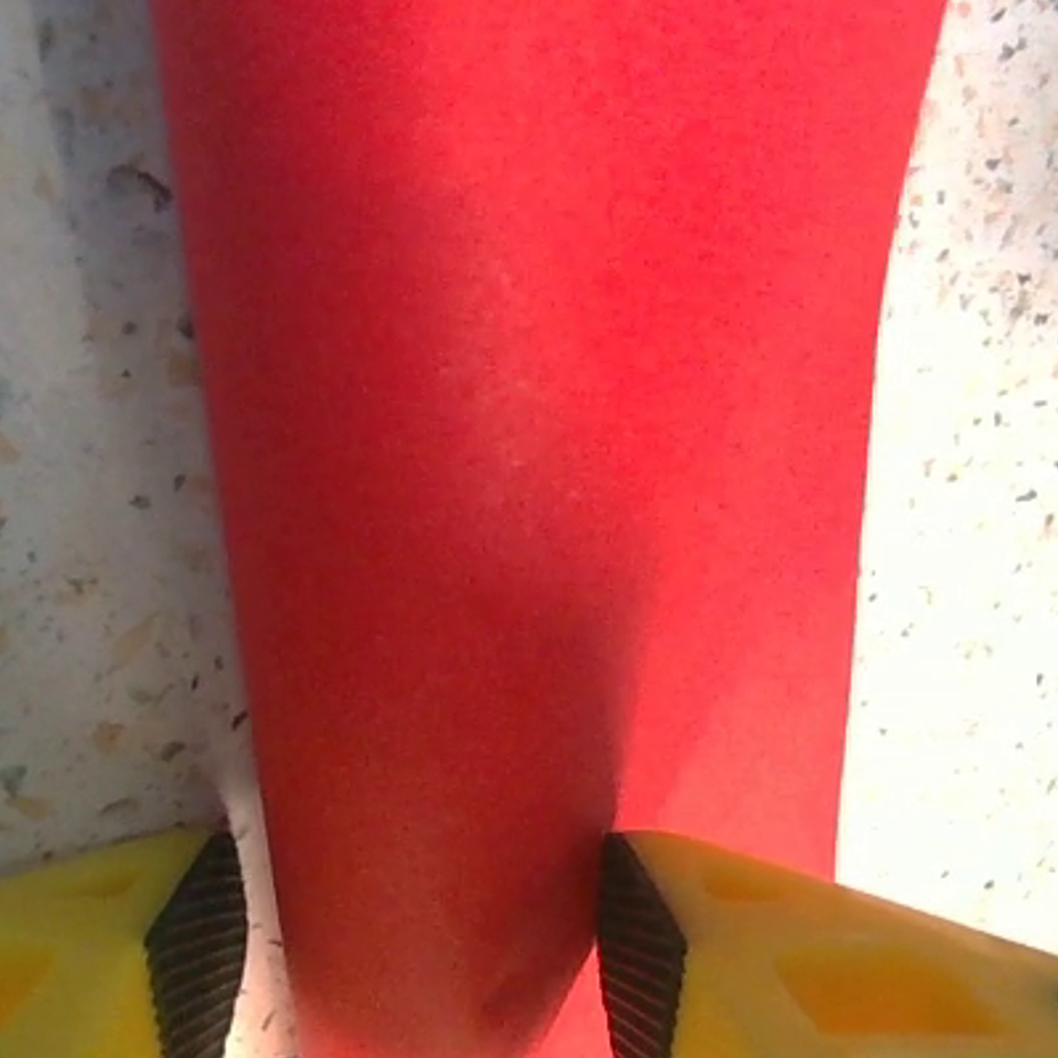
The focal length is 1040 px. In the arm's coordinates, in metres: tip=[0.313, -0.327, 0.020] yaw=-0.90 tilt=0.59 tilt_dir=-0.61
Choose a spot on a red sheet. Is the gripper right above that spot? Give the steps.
Red sheet: at (539, 144)
Spot straight below the gripper: (414, 878)
Gap right in the image ≈ 0.006 m
Gap up in the image ≈ 0.063 m
Image right, in the arm's axes = (cos(yaw), sin(yaw)) = (cos(-0.90), sin(-0.90)) = (0.622, -0.783)
Image up, in the arm's axes = (-sin(yaw), cos(yaw)) = (0.783, 0.622)
Move = gap right × image right + gap up × image up = 0.006 × (0.622, -0.783) + 0.063 × (0.783, 0.622) = (0.053, 0.034) m
Target = tip + move = (0.313, -0.327) + (0.053, 0.034) = (0.366, -0.293) m
Distance to move = √(0.053² + 0.034²) = 0.063 m
Lined up (within 0.02 m)? 0.063 ≥ 0.02, so no
